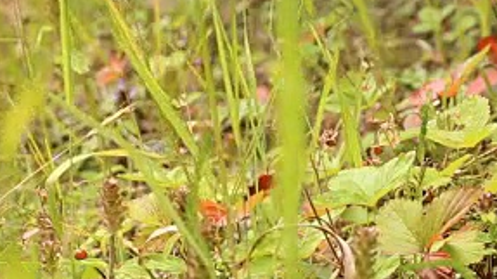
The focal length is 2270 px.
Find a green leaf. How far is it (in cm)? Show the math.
Location: (367, 182)
Endpoints: (319, 203), (413, 165)
Size in pixels = √((413 - 319)² + (203 - 165)²) = 101 px
True size ≈ 4.8 cm
Depth = focal length · true size / size in pixels = 2270 · 4.8 / 101 = 107.9 cm
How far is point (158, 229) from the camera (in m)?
1.118
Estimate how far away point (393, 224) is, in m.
1.050
